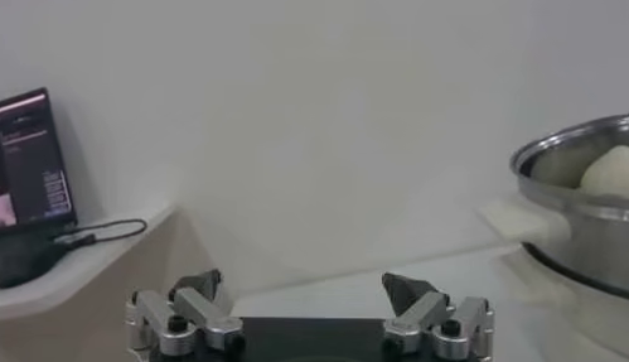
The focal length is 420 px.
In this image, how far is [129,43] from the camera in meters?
0.693

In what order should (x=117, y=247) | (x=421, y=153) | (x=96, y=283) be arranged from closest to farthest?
(x=117, y=247), (x=421, y=153), (x=96, y=283)

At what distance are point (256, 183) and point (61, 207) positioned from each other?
35.5 centimetres

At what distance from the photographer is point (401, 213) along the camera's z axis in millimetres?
725

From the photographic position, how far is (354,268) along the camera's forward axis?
0.747 m

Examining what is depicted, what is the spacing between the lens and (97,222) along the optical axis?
0.720 metres

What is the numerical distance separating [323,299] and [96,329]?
48.9 centimetres

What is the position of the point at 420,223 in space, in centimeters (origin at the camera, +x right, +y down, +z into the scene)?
(18.0, 7.3, 72.7)

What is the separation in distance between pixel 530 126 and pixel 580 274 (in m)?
0.417

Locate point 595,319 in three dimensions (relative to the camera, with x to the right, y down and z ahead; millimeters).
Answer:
(215, 106, 331)

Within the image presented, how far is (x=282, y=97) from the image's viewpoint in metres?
0.697

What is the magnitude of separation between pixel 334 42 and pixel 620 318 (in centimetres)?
52.1

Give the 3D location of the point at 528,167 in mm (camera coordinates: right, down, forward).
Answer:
(218, -14, 436)

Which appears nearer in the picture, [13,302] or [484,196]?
[13,302]

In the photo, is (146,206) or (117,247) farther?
(146,206)

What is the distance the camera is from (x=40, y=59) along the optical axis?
70.7 centimetres

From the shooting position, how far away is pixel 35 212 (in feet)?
2.354

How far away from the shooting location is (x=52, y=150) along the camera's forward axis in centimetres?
70.4

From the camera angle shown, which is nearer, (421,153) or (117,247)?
(117,247)

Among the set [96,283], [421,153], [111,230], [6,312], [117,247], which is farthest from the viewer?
[96,283]

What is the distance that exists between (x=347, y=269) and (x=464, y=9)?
18.39 inches

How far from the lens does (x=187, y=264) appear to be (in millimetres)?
771

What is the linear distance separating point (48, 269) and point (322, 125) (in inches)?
17.82
